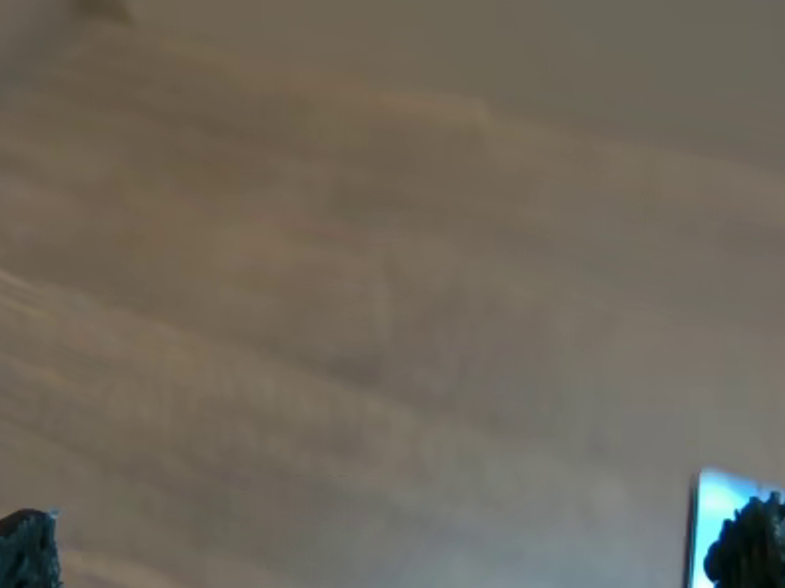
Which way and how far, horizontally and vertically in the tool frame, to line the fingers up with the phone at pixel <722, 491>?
Right 0.224 m, then down 0.204 m.
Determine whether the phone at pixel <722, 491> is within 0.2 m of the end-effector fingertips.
No.
